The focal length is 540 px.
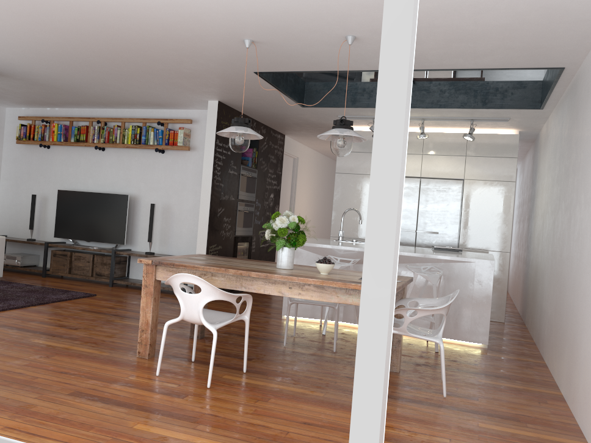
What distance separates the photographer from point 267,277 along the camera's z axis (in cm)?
367

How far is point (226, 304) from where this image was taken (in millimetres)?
6661

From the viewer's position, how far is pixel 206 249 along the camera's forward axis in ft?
22.0

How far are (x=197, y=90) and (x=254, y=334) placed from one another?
9.44ft

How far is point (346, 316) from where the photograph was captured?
582 cm

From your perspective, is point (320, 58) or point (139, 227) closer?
point (320, 58)

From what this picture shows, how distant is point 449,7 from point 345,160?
4.38 m

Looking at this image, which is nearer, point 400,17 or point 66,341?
point 400,17

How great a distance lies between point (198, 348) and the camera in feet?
14.5

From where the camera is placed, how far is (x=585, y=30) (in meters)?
3.57

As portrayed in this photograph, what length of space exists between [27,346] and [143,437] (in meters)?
1.92

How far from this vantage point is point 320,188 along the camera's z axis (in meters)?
11.3

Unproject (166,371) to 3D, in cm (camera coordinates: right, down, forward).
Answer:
(-89, 103, 373)

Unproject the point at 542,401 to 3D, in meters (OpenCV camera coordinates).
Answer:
(1.70, 1.24, 3.75)

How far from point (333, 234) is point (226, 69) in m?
3.27

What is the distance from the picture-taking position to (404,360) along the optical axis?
4.60 m

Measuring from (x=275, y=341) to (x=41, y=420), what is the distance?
2.44 meters

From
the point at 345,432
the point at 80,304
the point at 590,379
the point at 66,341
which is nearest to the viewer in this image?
the point at 345,432

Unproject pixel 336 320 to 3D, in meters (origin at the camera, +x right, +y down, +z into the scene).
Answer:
(0.35, 0.85, 4.66)

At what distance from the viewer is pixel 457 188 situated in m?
7.23

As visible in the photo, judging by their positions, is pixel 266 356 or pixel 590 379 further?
pixel 266 356

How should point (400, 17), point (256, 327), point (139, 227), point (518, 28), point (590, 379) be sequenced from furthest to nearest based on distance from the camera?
point (139, 227)
point (256, 327)
point (518, 28)
point (590, 379)
point (400, 17)

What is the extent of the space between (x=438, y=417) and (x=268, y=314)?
318 cm
